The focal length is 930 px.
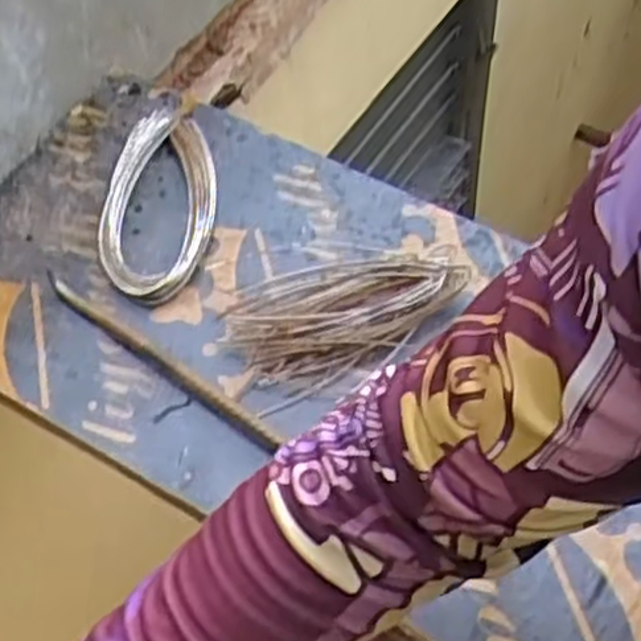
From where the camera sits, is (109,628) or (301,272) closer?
(109,628)

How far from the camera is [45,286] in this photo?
0.714 m

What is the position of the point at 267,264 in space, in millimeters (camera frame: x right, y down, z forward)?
(-39, -41, 700)

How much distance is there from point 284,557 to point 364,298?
305 mm

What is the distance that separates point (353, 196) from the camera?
755 millimetres

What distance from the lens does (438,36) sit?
5.170 feet

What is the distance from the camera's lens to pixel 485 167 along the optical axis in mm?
2199

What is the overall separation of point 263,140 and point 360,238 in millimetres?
125

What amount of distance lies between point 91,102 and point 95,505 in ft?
1.422

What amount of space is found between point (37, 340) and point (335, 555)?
1.259 feet

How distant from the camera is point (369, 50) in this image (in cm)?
134.8

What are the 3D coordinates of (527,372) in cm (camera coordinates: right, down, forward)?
(6.8, 1.7, 30.5)

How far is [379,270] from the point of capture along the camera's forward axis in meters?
0.683

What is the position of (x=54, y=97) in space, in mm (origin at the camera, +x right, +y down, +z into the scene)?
(-229, -193, 810)

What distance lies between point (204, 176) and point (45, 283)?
15.1 centimetres

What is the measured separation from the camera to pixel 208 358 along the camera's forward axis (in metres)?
0.675

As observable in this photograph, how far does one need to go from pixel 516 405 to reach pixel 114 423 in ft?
1.323

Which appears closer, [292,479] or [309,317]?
[292,479]

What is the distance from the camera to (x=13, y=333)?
70.2cm

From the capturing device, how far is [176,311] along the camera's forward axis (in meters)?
0.700

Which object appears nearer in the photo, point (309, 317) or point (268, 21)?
point (309, 317)

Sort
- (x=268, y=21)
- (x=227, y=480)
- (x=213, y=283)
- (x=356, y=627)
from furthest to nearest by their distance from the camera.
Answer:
(x=268, y=21), (x=213, y=283), (x=227, y=480), (x=356, y=627)

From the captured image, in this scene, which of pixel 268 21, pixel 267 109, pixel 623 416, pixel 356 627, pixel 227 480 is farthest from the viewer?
pixel 267 109
